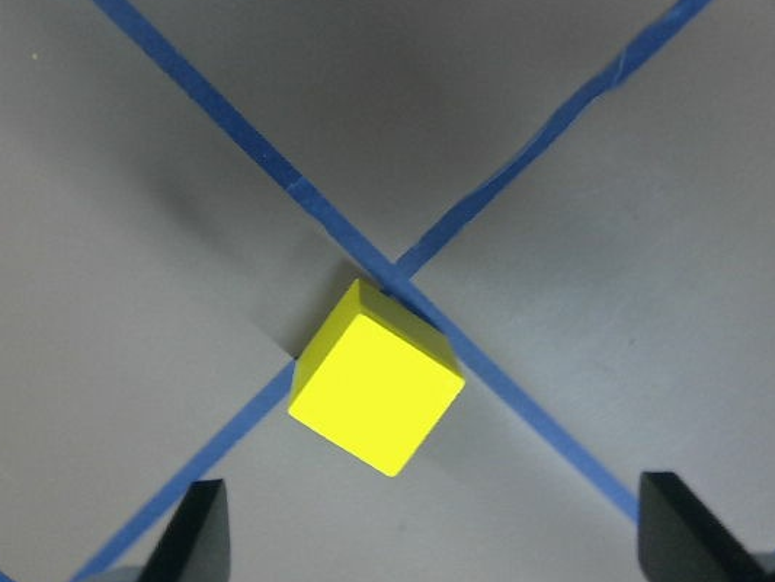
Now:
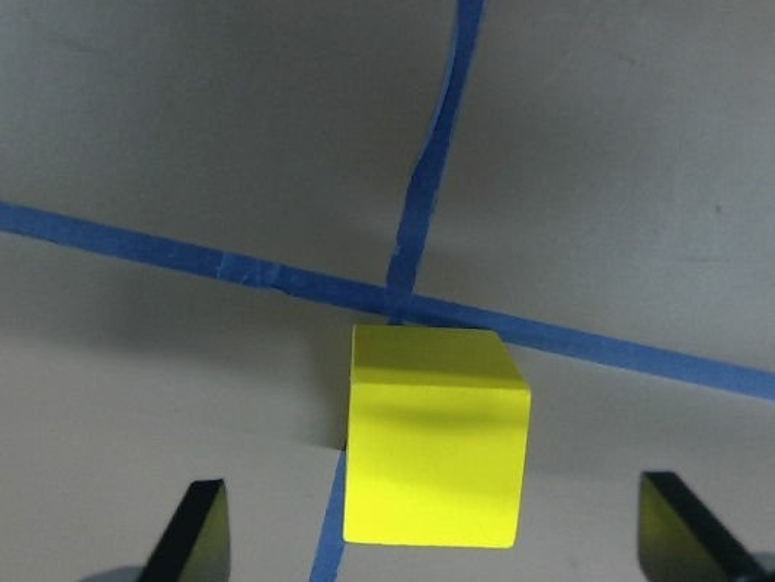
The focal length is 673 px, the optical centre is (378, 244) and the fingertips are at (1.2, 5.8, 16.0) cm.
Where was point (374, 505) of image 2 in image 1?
[322, 399]
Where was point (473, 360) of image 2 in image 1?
[432, 345]
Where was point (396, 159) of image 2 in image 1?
[454, 185]
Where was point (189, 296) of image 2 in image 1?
[259, 191]
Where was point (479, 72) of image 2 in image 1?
[540, 165]
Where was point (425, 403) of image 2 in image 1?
[395, 352]
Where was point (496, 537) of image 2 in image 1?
[385, 465]
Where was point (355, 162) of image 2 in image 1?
[426, 172]
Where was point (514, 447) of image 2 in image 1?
[431, 414]
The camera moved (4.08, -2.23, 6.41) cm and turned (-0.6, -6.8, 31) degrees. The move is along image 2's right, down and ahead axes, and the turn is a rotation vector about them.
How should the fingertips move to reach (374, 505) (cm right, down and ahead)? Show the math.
In image 1: (322, 399)
Lens distortion: small
With the camera's turn undone = (322, 399) rotated by (0.6, 6.8, -31) degrees = (484, 378)
Parallax in y = 378 − 505 = -127 px
Pixels from centre = 378 − 244 = 134 px
Depth = (focal length × move down − pixels from centre × move ahead) / parallax = (673 × (-2.23) − 134 × 6.41) / (-127) = (-1500.79 − 858.94) / (-127) = -2359.73 / (-127) = 18.6 cm
Right of the camera = (x − centre x) × depth / focal length = (374 − 378) × 18.6 / 673 = -0.1 cm
Down from the camera = (y − centre y) × depth / focal length = (505 − 244) × 18.6 / 673 = 7.2 cm
Offset = (right, down, depth) − fingertips = (-0.1, 7.2, 18.6) − (1.2, 5.8, 16.0) = (-1.3, 1.4, 2.6) cm
Between the fingers? no
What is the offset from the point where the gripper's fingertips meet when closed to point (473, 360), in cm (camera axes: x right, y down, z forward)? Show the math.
In image 1: (432, 345)
Lens distortion: small
With the camera's turn undone = (432, 345) rotated by (0.6, 6.8, -31) degrees = (553, 276)
Parallax in y = 276 − 360 = -84 px
Pixels from centre = 276 − 244 = 32 px
Depth = (focal length × move down − pixels from centre × move ahead) / parallax = (673 × (-2.23) − 32 × 6.41) / (-84) = (-1500.79 − 205.12) / (-84) = -1705.91 / (-84) = 20.3 cm
Right of the camera = (x − centre x) × depth / focal length = (473 − 378) × 20.3 / 673 = 2.9 cm
Down from the camera = (y − centre y) × depth / focal length = (360 − 244) × 20.3 / 673 = 3.5 cm
Offset = (right, down, depth) − fingertips = (2.9, 3.5, 20.3) − (1.2, 5.8, 16.0) = (1.7, -2.3, 4.3) cm
Between the fingers? no
